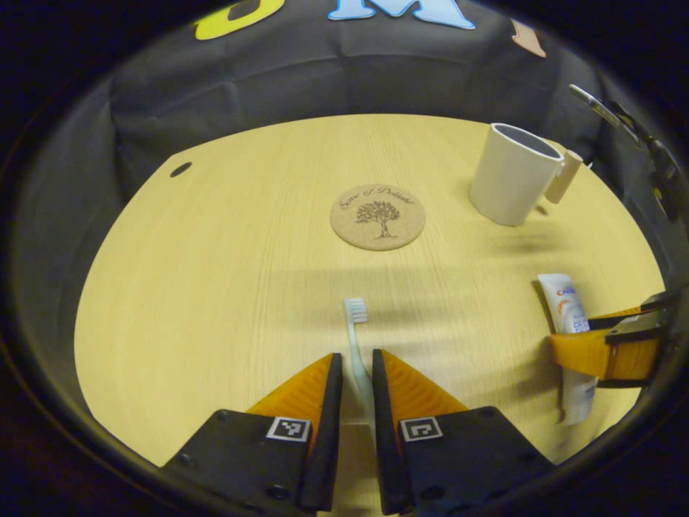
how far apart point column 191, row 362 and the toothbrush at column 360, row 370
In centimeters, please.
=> 15.3 centimeters
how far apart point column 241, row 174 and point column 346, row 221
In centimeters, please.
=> 21.7 centimeters
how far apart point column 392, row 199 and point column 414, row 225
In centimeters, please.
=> 4.0 centimeters
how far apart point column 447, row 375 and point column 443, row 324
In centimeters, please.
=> 4.5 centimeters
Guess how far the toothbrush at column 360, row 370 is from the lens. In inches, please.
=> 5.5 inches
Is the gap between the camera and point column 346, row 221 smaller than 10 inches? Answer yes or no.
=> yes
